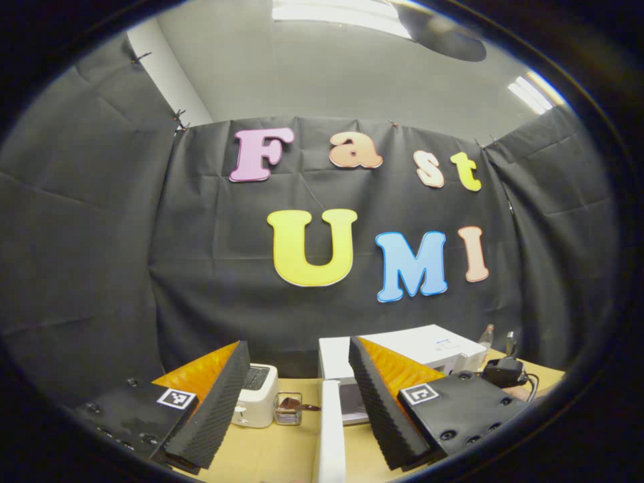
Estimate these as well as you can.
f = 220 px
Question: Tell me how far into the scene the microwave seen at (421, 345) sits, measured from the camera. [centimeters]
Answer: 50.7 cm.

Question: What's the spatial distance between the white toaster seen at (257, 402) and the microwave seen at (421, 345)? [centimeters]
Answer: 47.6 cm.

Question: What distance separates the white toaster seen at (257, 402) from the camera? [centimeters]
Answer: 35.9 cm.

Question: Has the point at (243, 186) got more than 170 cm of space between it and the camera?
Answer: Nope.

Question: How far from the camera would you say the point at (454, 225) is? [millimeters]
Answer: 929 mm.

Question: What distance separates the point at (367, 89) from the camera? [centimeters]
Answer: 170.1 cm.

